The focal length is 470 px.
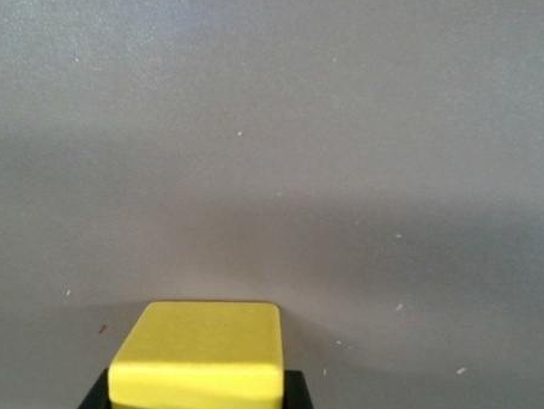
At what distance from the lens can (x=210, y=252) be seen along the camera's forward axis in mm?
170

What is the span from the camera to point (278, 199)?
167 millimetres

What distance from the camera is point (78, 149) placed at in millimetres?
163

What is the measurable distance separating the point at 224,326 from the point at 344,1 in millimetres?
114

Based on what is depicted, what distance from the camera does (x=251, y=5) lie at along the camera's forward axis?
0.16m

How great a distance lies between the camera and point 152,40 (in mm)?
158

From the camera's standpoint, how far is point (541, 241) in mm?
170

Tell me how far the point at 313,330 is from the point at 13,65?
0.14 meters

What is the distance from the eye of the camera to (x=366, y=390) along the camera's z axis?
0.589 feet

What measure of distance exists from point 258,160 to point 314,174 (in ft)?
0.07

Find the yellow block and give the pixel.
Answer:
[198,401]

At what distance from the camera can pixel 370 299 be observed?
0.17 m

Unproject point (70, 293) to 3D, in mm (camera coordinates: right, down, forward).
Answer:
(-78, 34, 173)

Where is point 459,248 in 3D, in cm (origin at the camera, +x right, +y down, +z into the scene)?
(6.7, 1.6, 17.0)

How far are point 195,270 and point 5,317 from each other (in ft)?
0.26
